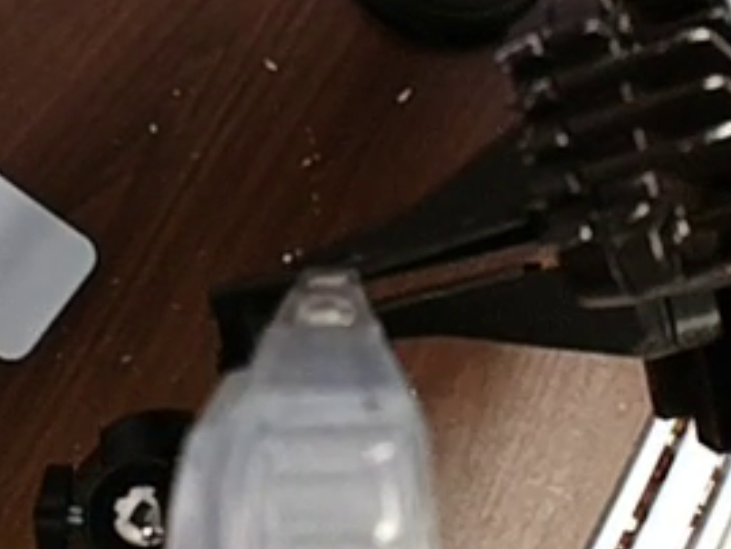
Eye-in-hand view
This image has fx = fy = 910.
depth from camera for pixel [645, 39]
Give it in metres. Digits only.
0.087
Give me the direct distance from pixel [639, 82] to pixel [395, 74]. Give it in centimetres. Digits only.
36.4
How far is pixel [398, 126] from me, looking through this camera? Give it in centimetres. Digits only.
43.4
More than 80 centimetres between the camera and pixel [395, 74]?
nope
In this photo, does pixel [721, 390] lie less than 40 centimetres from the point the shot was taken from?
yep
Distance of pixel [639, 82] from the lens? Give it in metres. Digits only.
0.087
